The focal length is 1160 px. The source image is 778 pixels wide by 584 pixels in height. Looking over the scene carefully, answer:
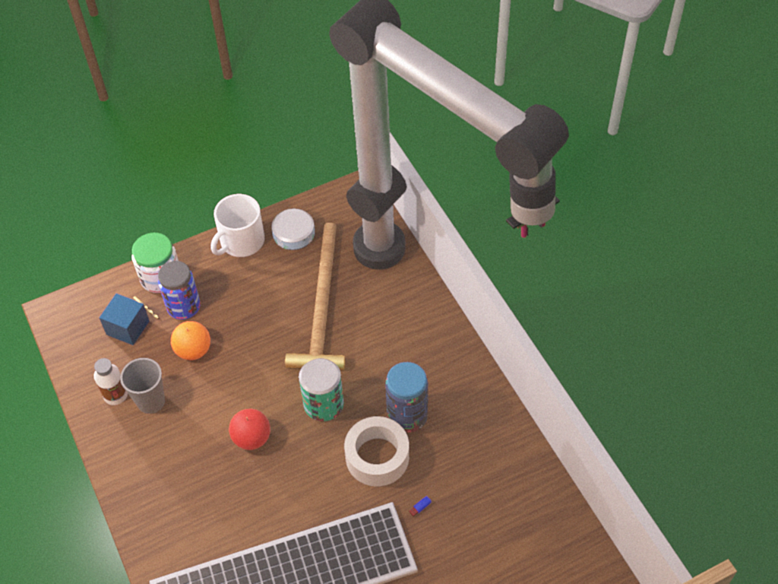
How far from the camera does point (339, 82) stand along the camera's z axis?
3.540m

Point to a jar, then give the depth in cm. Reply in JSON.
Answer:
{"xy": [407, 396], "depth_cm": 201.4}

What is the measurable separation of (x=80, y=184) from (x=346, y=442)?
1.612m

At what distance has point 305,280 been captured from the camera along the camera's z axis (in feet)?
7.615

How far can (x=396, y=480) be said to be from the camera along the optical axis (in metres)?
2.072

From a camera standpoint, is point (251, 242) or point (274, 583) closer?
point (274, 583)

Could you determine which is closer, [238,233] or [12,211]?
[238,233]

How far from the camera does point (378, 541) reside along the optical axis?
1.995 m

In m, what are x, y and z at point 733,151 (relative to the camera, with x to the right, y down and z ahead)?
(0.992, -0.403, 3.351)

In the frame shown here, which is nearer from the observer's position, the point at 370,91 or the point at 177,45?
the point at 370,91

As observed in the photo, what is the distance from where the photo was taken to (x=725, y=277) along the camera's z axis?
10.189 ft

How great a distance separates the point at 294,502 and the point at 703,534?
3.677 ft

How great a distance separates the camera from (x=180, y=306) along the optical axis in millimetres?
2233

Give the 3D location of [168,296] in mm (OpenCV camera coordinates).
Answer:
(-419, 9, 2209)

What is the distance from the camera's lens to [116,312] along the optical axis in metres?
2.215

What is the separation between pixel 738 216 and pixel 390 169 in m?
1.447

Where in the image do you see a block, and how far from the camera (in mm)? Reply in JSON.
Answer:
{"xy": [124, 318], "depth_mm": 2206}

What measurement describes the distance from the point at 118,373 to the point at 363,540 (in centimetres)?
54.3

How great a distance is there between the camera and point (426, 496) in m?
2.046
